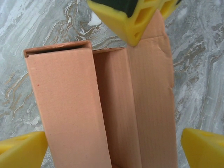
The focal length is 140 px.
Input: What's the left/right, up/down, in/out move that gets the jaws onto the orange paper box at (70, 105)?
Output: 28 mm to the left, 22 mm up and 5 mm forward
